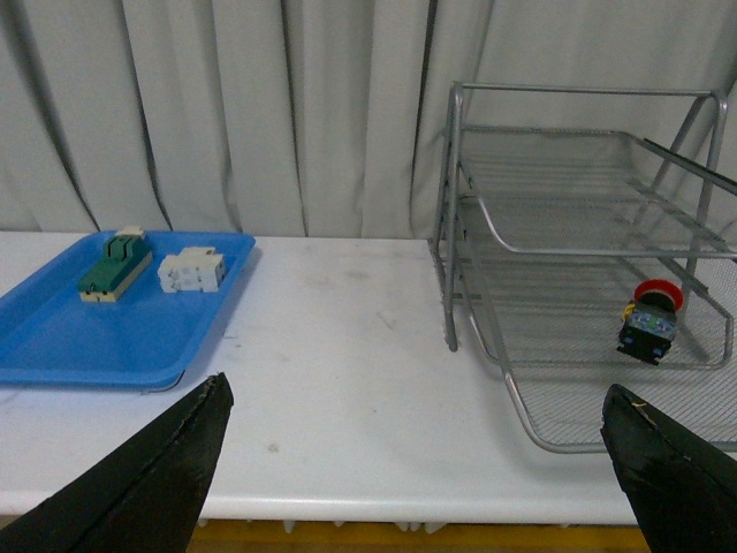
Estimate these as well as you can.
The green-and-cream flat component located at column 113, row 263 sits 25.2 inches from the camera.
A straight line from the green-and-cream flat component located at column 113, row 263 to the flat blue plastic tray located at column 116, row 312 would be 4.1 inches long.
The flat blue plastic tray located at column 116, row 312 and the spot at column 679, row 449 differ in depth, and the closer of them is the spot at column 679, row 449.
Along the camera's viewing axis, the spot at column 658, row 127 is 24.6 inches out.
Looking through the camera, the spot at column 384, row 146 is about 25.4 inches away.
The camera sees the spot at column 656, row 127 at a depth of 24.7 inches.
